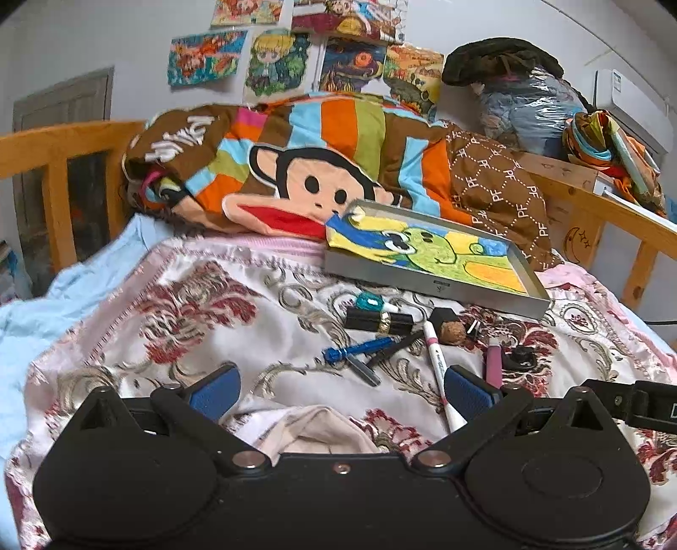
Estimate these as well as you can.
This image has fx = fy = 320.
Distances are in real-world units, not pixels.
<question>Work out how far the spot at (x=367, y=354) is from the spot at (x=490, y=425).</question>
<answer>267 mm.</answer>
<question>what is distance of the spot at (x=370, y=72) to the camera</question>
<answer>1153 mm.</answer>
<question>depth check: the spot at (x=370, y=258) beyond the spot at (x=367, y=354)? Answer yes or no.</question>
<answer>Yes.</answer>
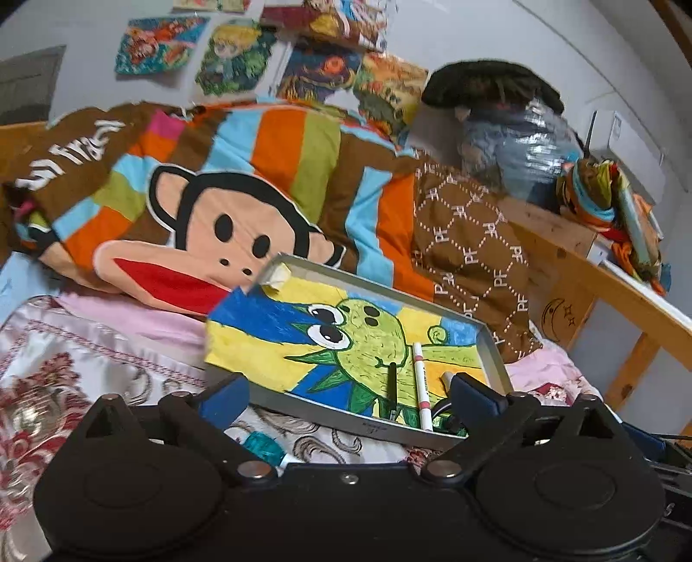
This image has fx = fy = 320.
<question>Work out how far the spot at (x=512, y=124) is from the spot at (x=179, y=230).</question>
<answer>1010 mm.</answer>
<question>what is distance of the spot at (x=186, y=218) to the camera</question>
<answer>424 mm.</answer>
<question>depth check: the spot at (x=446, y=384) beyond the spot at (x=316, y=436)? Answer yes or no.</question>
<answer>Yes.</answer>
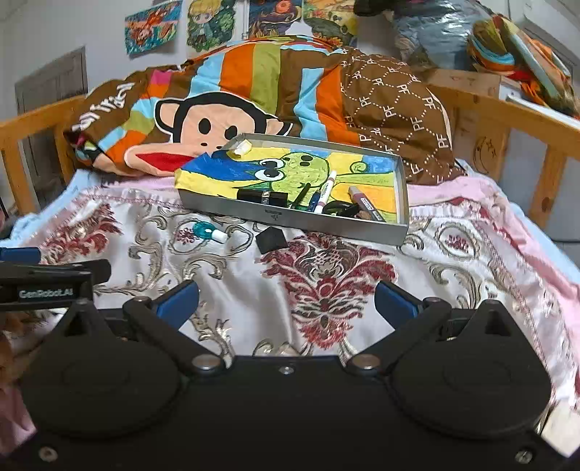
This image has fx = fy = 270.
<question>Work out how far the spot at (x=297, y=9) is from the spot at (x=266, y=434).</question>
<answer>1481 mm.</answer>
<question>what is distance of the spot at (x=266, y=434) to the camera</question>
<answer>38 mm.</answer>
<question>depth check: the spot at (x=367, y=78) beyond the spot at (x=297, y=9)? Answer yes or no.</question>
<answer>No.</answer>
